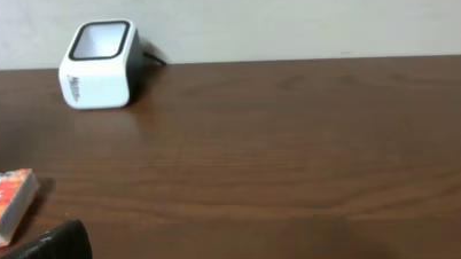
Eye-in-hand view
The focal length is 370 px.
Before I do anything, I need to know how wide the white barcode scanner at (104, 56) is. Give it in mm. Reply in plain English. The real width of the white barcode scanner at (104, 56) is roughly 102 millimeters.
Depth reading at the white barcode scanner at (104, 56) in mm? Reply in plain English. The estimated depth of the white barcode scanner at (104, 56) from the camera is 486 millimeters.
